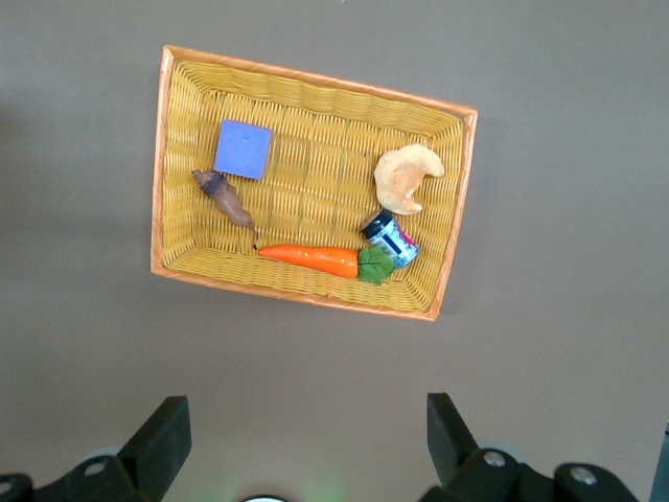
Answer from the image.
Prompt: How far from the camera would you say the basket at column 332, row 126 is?
Response: 56 centimetres

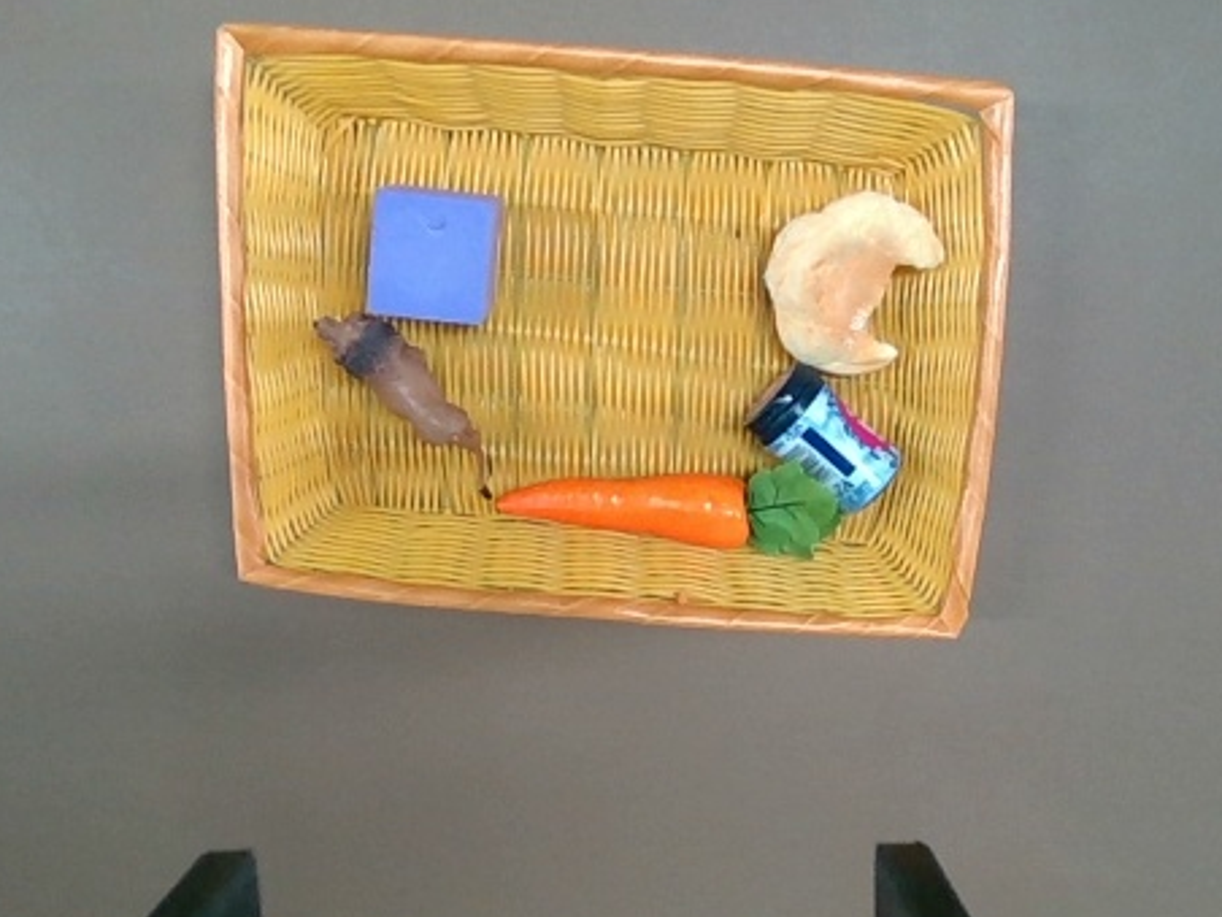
Prompt: How far from the camera would you say the basket at column 650, row 171 is?
Response: 57 centimetres

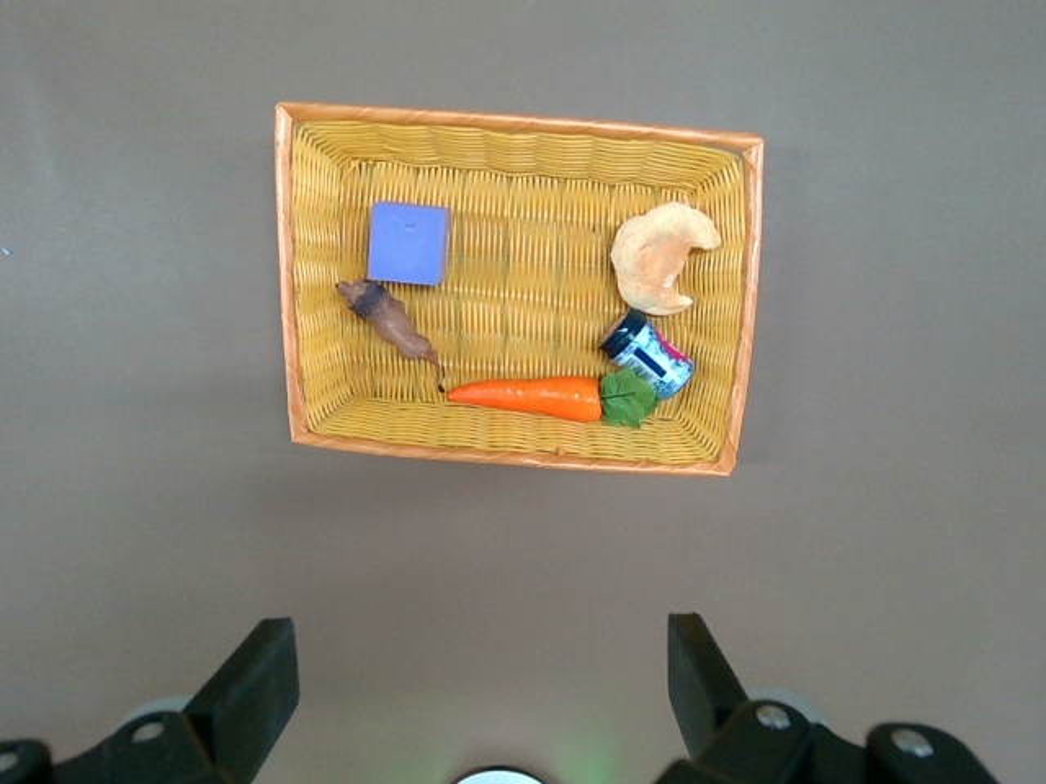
Prompt: How far from the camera would you say the basket at column 540, row 191 is?
Response: 57 centimetres

